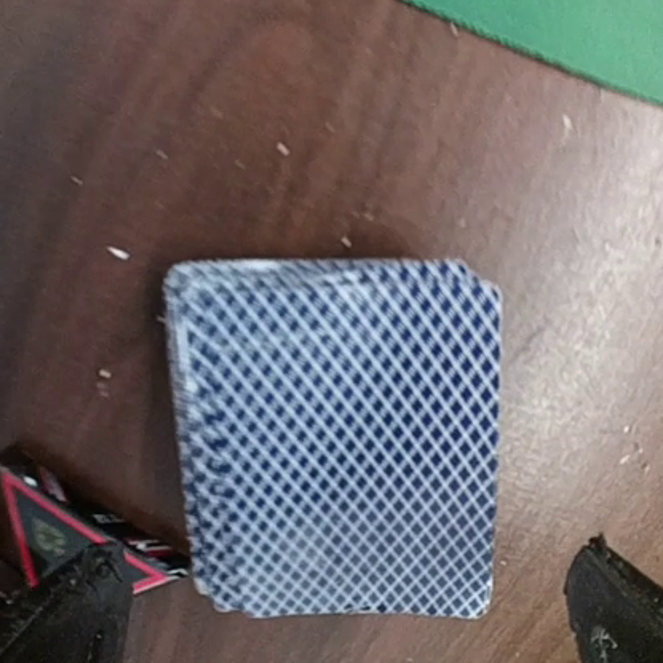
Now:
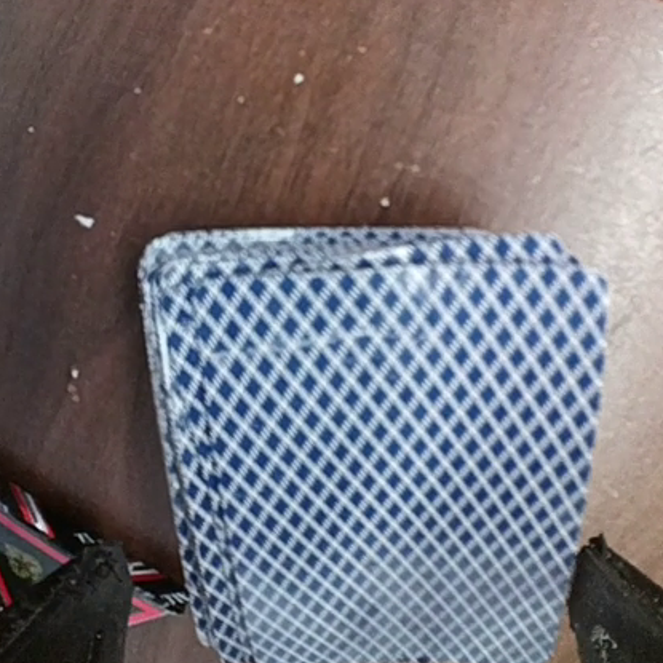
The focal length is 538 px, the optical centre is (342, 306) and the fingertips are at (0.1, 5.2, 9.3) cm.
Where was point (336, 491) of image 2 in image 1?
[307, 453]
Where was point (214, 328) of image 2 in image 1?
[220, 327]
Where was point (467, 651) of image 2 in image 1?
[417, 599]
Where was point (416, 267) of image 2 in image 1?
[361, 285]
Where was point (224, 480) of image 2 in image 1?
[223, 443]
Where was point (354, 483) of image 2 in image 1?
[320, 447]
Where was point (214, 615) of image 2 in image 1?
[211, 562]
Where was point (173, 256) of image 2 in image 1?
[189, 276]
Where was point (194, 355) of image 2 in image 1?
[204, 347]
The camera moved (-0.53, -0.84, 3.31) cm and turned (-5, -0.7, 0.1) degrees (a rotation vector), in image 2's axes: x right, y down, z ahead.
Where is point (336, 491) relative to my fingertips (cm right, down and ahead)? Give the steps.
Match in image 1: (307, 453)
Lens distortion: small
With the camera's turn undone = (307, 453) rotated by (5, 0.7, -0.1) degrees = (314, 404)
Shift in y = 404 − 491 = -87 px
Pixels from centre = 404 − 306 = 98 px
Depth = (focal length × move down − pixels from centre × move ahead) / shift = (538 × (-0.84) − 98 × 3.31) / (-87) = (-451.92 − 324.38) / (-87) = -776.3 / (-87) = 8.9 cm
Right of the camera = (x − centre x) × depth / focal length = (336 − 342) × 8.9 / 538 = -0.1 cm
Down from the camera = (y − centre y) × depth / focal length = (491 − 306) × 8.9 / 538 = 3.1 cm
From the fingertips = (right, down, depth) − fingertips = (-0.1, 3.1, 8.9) − (0.1, 5.2, 9.3) = (-0.2, -2.1, -0.4) cm
Would closing now pinch that exact spot? no
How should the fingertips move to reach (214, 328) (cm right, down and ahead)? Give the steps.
Match in image 1: (220, 327)
Lens distortion: small
With the camera's turn undone = (220, 327) rotated by (5, 0.7, -0.1) degrees = (227, 280)
Shift in y = 280 − 328 = -48 px
Pixels from centre = 280 − 306 = -26 px
Depth = (focal length × move down − pixels from centre × move ahead) / shift = (538 × (-0.84) − (-26) × 3.31) / (-48) = (-451.92 − (-86.06)) / (-48) = -365.86 / (-48) = 7.6 cm
Right of the camera = (x − centre x) × depth / focal length = (214 − 342) × 7.6 / 538 = -1.8 cm
Down from the camera = (y − centre y) × depth / focal length = (328 − 306) × 7.6 / 538 = 0.3 cm
From the fingertips = (right, down, depth) − fingertips = (-1.8, 0.3, 7.6) − (0.1, 5.2, 9.3) = (-1.9, -4.9, -1.7) cm
Would closing now pinch that exact spot? no
